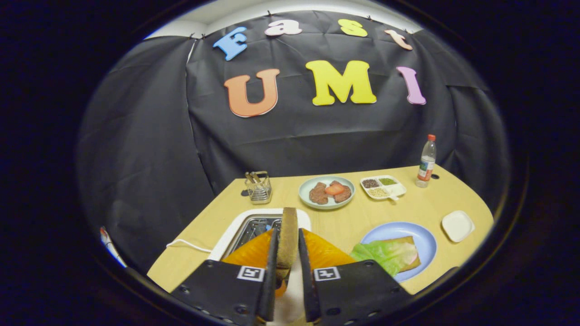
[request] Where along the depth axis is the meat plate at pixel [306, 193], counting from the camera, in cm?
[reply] Approx. 52.9 centimetres
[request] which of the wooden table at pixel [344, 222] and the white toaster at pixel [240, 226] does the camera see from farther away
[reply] The wooden table
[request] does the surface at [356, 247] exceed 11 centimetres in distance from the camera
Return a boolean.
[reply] True
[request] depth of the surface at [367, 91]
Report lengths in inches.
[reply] Approx. 24.4 inches
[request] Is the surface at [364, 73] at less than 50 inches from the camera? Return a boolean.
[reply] True
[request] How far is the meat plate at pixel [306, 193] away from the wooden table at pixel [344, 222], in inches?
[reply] Approx. 8.0 inches
